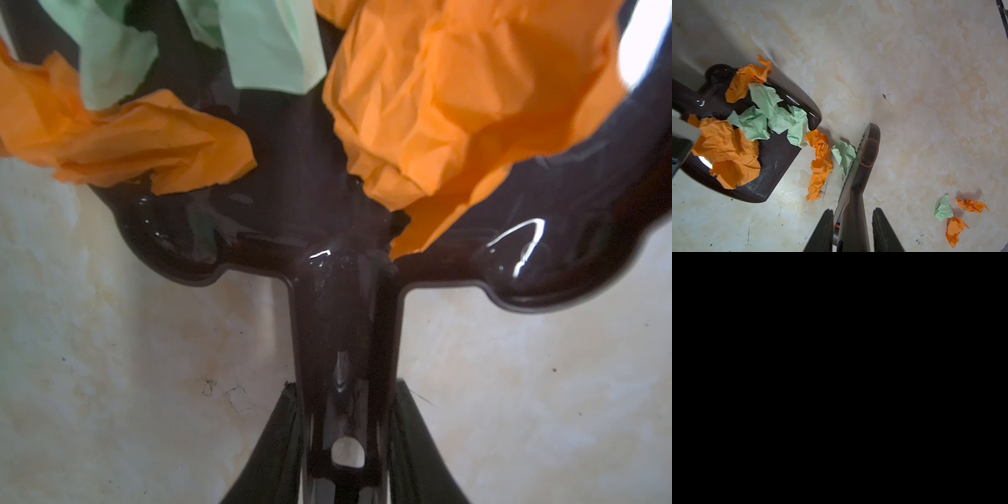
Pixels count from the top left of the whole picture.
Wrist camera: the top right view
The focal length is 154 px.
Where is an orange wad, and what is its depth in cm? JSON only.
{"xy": [820, 163], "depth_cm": 24.8}
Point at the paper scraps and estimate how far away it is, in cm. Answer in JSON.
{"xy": [725, 146], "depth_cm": 20.0}
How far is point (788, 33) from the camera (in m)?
0.221
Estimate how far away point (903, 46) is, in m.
0.269
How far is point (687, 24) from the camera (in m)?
0.192
